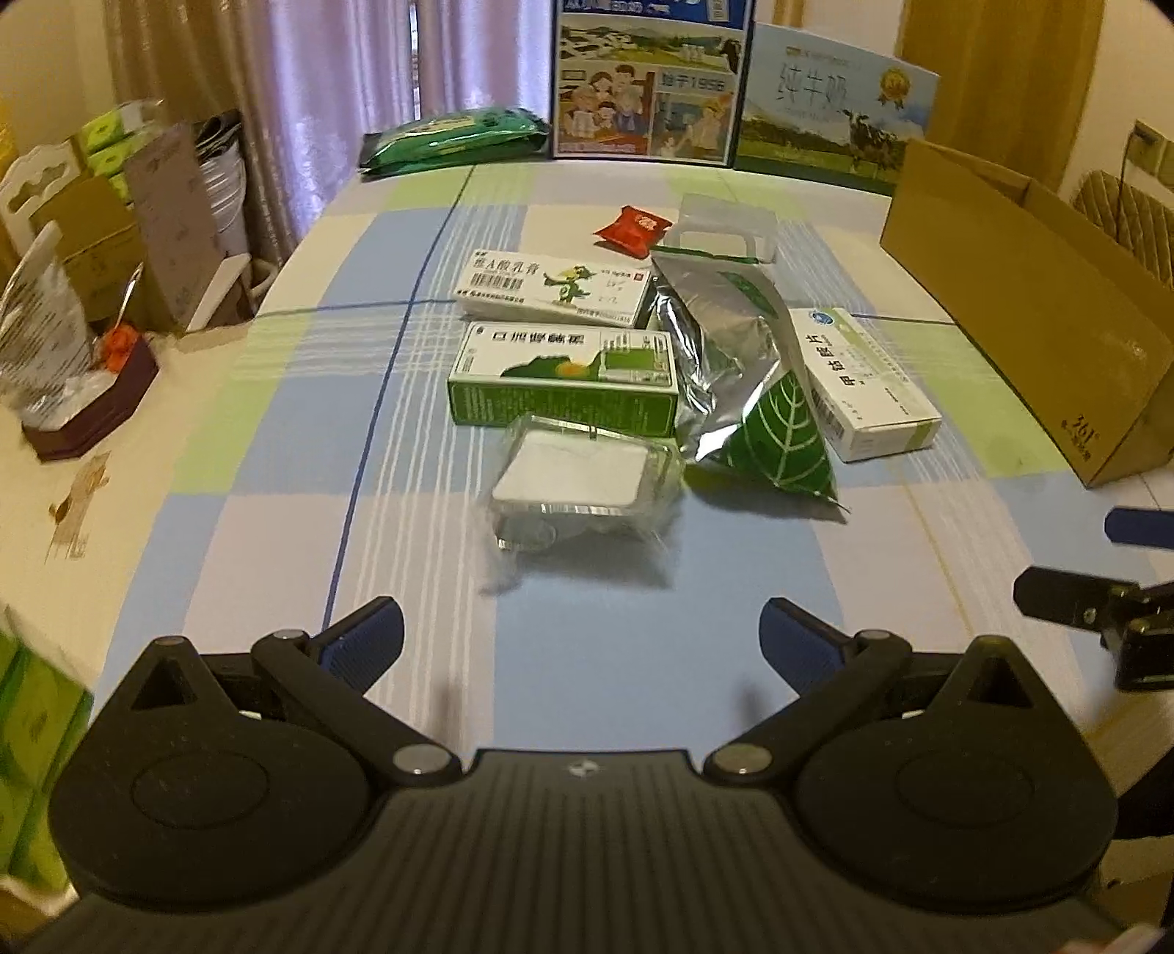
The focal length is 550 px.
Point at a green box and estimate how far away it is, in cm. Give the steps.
Pixel: (613, 379)
Endpoints: (452, 369), (677, 385)
Apparent span = √((677 - 452)² + (385 - 369)²) = 226 px
Actual span ≈ 11.2 cm
Depth = focal length · actual span / apparent span = 550 · 11.2 / 226 = 27.3 cm
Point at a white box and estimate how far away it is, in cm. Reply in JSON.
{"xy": [870, 409], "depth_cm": 27.1}
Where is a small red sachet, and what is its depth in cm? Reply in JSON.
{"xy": [637, 230], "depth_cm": 41.4}
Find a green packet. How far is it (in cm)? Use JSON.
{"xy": [491, 133], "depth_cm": 52.7}
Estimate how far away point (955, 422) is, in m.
0.308
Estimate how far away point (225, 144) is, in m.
0.983
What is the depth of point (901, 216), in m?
0.433
